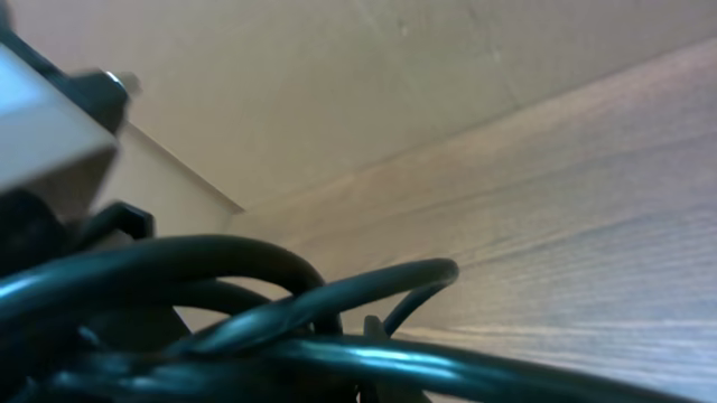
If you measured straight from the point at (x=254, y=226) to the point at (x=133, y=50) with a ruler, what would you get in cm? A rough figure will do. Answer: ~51 centimeters
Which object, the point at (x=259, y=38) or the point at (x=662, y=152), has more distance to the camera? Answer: the point at (x=259, y=38)
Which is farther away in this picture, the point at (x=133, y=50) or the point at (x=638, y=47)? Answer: the point at (x=133, y=50)
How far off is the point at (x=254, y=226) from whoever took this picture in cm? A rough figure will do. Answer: ~102 centimeters
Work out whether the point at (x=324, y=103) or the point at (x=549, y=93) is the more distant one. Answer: the point at (x=324, y=103)
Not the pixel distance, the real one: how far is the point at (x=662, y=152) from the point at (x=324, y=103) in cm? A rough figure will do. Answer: ~53 centimeters
